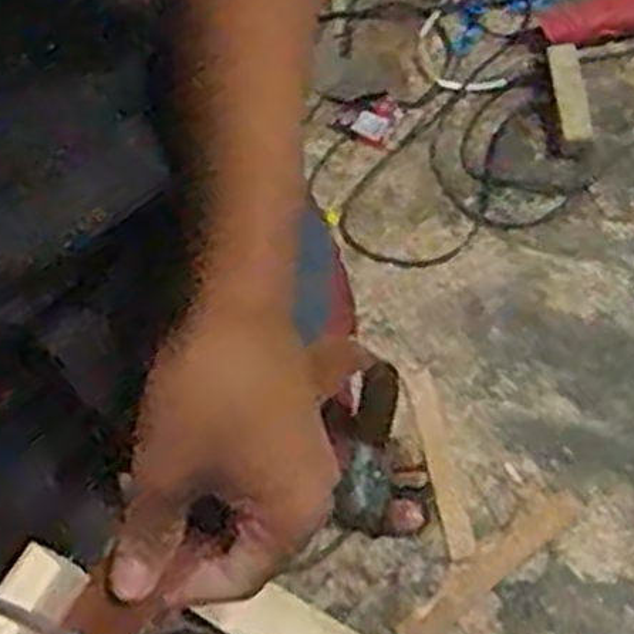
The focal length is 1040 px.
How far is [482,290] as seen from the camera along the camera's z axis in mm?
1433

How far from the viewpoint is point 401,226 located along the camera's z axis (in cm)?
147.3

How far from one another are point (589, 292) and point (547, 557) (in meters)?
0.349

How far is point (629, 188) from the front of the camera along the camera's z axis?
1439mm

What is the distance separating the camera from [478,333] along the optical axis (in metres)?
1.408

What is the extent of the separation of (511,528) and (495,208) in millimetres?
436

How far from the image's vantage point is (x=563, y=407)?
135.5 centimetres

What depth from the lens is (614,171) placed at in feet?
4.758

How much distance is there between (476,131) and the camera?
151.3cm

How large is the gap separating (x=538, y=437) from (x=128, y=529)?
973 mm

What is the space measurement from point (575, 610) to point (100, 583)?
36.01 inches

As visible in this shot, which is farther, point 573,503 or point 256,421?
point 573,503

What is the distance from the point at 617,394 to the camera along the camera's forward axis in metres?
1.352

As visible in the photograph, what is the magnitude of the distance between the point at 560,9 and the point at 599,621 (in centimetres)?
89.2

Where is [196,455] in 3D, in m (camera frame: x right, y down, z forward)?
(-0.045, 0.051, 0.420)

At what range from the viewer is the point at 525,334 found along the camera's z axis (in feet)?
4.612

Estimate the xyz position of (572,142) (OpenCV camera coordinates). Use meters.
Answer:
(0.372, -0.253, 1.478)

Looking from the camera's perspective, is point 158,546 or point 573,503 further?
point 573,503

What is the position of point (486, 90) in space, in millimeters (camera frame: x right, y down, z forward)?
(256, -341, 1527)

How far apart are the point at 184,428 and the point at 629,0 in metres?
1.369
